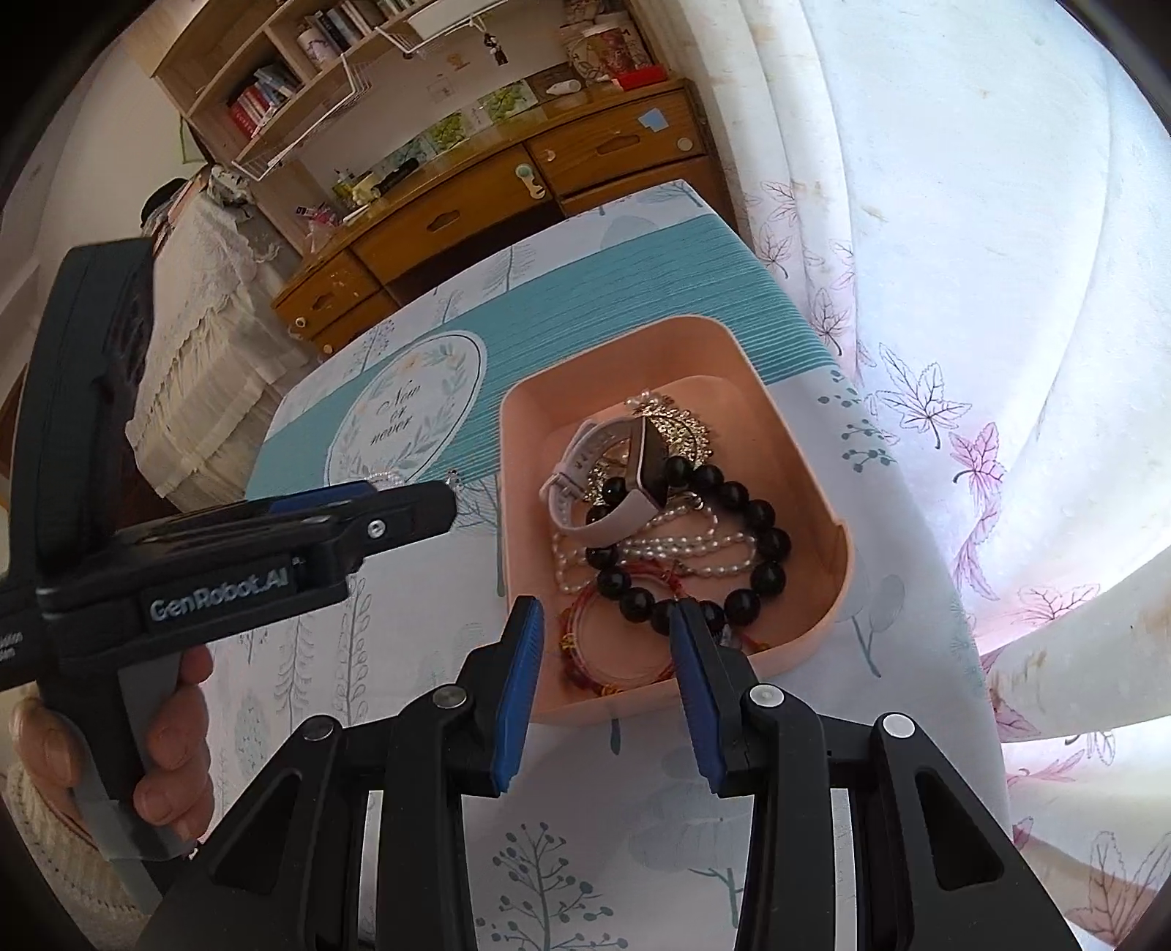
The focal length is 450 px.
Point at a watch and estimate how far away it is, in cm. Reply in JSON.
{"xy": [644, 477], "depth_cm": 18.3}
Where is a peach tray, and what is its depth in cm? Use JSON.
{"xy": [685, 358], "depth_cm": 24.4}
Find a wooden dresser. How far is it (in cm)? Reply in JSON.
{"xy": [575, 153], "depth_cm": 70.3}
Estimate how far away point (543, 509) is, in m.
0.234
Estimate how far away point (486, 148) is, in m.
0.694
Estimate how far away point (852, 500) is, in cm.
18.6
